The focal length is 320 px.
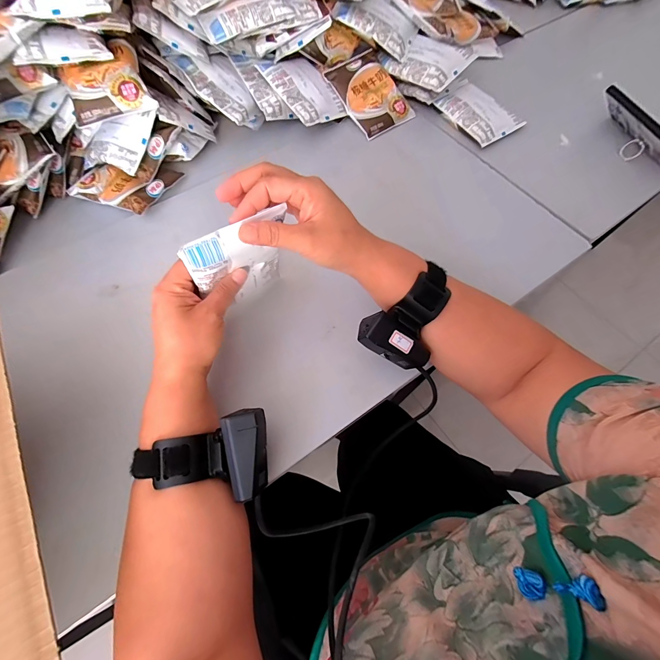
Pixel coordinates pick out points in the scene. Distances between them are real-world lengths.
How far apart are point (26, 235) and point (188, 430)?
39.6 cm

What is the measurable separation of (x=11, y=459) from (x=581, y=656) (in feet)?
1.166

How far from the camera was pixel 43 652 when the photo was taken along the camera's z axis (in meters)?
0.178

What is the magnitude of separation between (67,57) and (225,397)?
0.438 metres

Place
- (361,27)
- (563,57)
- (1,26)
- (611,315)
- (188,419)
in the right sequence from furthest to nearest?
(611,315) > (563,57) > (361,27) > (1,26) > (188,419)

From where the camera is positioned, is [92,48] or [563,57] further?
[563,57]

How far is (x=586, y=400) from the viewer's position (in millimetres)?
249

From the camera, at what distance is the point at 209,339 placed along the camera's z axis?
285mm

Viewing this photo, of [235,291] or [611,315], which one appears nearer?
[235,291]

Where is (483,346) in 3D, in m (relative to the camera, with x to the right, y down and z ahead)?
(0.144, 0.015, 0.303)

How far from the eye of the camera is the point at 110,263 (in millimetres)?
410

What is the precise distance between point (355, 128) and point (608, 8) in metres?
0.789

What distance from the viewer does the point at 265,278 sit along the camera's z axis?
0.354 metres

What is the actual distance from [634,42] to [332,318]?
1098 millimetres

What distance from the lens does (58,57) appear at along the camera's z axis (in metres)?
0.374

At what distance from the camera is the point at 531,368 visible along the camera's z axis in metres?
0.303

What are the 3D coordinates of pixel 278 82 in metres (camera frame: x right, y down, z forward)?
(-0.078, -0.376, 0.490)

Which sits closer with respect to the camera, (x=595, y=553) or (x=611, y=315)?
(x=595, y=553)

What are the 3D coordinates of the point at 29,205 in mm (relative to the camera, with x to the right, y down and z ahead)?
(-408, -170, 438)

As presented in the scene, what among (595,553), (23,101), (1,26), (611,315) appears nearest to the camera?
(595,553)

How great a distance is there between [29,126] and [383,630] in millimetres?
677

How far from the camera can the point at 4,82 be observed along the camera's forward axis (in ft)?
1.287

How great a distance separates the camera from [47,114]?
428 mm
